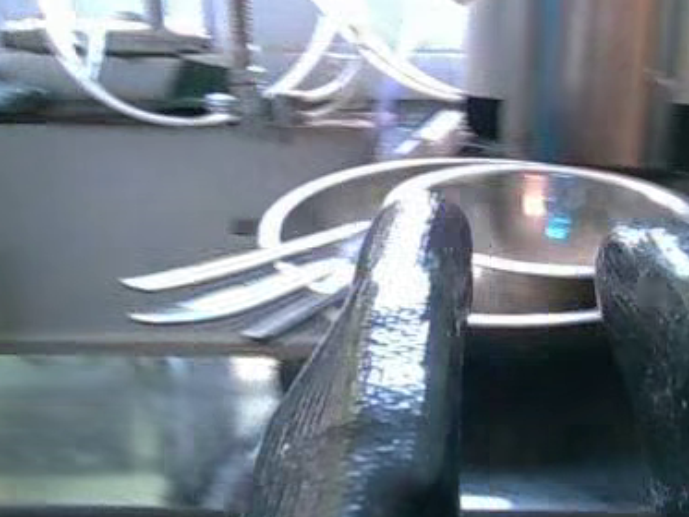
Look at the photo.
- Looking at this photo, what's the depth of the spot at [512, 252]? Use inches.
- 12.4 in.
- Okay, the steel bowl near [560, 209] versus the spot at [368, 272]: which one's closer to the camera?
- The spot at [368, 272].
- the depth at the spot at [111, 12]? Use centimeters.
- 72.3 cm.
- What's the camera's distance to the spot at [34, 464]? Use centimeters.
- 23.7 cm.
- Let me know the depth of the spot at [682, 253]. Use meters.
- 0.078 m.
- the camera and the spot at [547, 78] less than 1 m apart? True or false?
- True.
